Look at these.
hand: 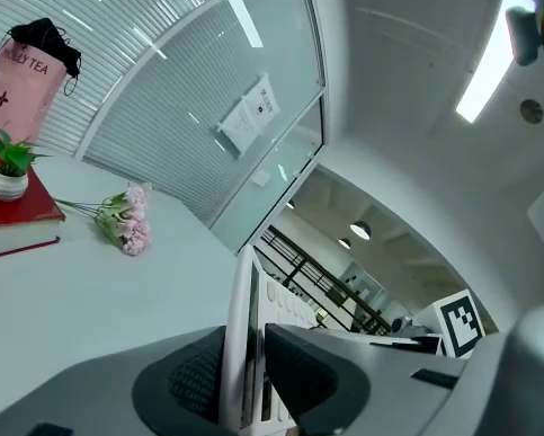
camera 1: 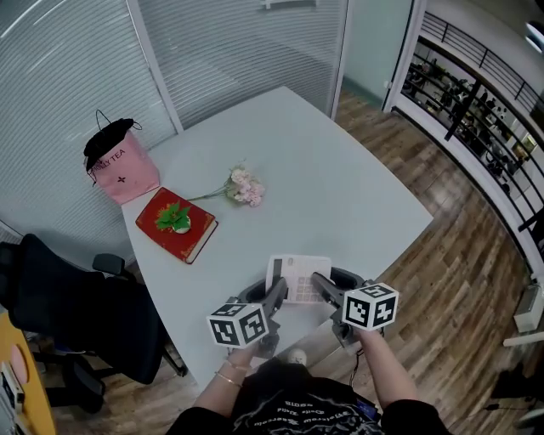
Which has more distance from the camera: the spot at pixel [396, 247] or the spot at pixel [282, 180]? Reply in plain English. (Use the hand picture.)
Looks like the spot at pixel [396, 247].
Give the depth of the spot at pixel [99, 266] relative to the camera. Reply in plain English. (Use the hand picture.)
Estimated at 0.6 feet.
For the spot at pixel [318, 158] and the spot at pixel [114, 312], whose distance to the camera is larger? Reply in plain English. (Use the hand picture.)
The spot at pixel [318, 158].
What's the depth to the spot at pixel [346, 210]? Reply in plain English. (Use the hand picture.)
It's about 13.3 feet away.
